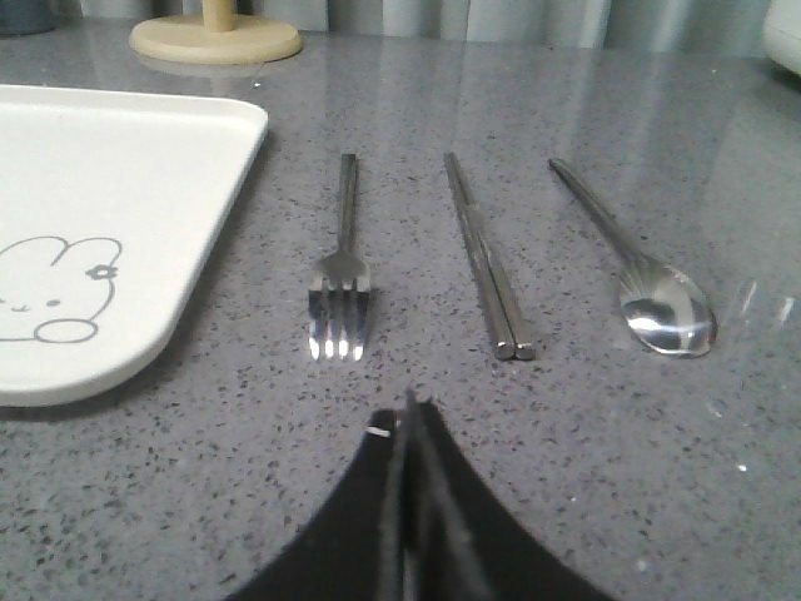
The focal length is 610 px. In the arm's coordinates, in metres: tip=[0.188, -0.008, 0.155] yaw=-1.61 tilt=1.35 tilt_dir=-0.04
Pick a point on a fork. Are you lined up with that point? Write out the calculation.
Fork: pixel (341, 281)
Spot straight below the gripper: below the image
Offset right in the image ≈ -0.025 m
Offset up in the image ≈ 0.118 m
Image right, in the arm's axes = (cos(yaw), sin(yaw)) = (cos(-1.61), sin(-1.61)) = (-0.039, -0.999)
Image up, in the arm's axes = (-sin(yaw), cos(yaw)) = (0.999, -0.039)
Move = offset right * image right + offset up * image up = -0.025 * (-0.039, -0.999) + 0.118 * (0.999, -0.039) = (0.119, 0.020) m
New position = tip + move = (0.188, -0.008) + (0.119, 0.020) = (0.307, 0.012) m
Distance to move = sqrt(0.119^2 + 0.020^2) = 0.121 m
Lined up (within 0.02 m)? 0.121 >= 0.02, so no
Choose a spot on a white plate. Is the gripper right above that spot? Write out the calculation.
White plate: pixel (120, 182)
Spot straight below the gripper: below the image
Offset right in the image ≈ -0.144 m
Offset up in the image ≈ 0.214 m
Image right, in the arm's axes = (cos(yaw), sin(yaw)) = (cos(-1.61), sin(-1.61)) = (-0.039, -0.999)
Image up, in the arm's axes = (-sin(yaw), cos(yaw)) = (0.999, -0.039)
Move = offset right * image right + offset up * image up = -0.144 * (-0.039, -0.999) + 0.214 * (0.999, -0.039) = (0.219, 0.136) m
New position = tip + move = (0.188, -0.008) + (0.219, 0.136) = (0.407, 0.128) m
Distance to move = sqrt(0.219^2 + 0.136^2) = 0.258 m
Lined up (within 0.02 m)? 0.258 >= 0.02, so no
